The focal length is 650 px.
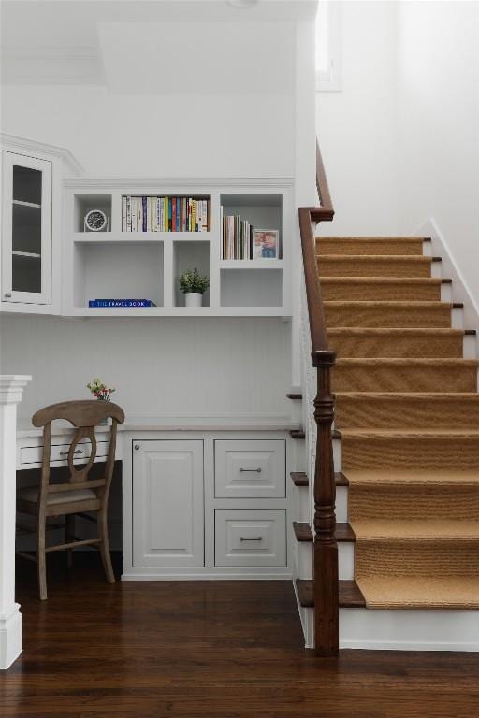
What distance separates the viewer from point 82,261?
12.7ft

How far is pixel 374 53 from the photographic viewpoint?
5258 millimetres

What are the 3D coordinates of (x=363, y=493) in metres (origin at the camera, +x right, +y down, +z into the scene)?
(0.50, 0.54, 2.60)

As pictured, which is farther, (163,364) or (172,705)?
(163,364)

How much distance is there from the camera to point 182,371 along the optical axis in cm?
397

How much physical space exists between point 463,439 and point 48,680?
1.85 meters

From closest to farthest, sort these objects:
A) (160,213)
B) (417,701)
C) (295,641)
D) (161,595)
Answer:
1. (417,701)
2. (295,641)
3. (161,595)
4. (160,213)

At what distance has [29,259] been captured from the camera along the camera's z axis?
11.4ft

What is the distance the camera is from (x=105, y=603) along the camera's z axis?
115 inches

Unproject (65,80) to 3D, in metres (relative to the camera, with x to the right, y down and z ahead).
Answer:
(-1.08, -1.73, 4.02)

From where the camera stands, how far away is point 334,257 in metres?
3.96

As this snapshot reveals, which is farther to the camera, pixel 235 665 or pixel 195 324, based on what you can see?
pixel 195 324

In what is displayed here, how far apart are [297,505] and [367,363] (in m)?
0.77

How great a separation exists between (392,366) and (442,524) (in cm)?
90

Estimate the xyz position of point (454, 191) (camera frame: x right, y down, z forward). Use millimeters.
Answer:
(1283, -1004, 3871)

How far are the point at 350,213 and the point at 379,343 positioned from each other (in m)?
2.05

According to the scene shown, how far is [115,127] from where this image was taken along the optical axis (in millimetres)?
4043

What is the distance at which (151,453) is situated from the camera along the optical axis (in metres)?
3.36

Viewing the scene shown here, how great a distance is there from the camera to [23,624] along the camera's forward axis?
2.64 meters

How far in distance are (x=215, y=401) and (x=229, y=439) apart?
64cm

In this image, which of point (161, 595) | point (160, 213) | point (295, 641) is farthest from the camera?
point (160, 213)

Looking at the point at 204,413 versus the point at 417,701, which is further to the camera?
the point at 204,413

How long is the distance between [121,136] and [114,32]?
23.3 inches
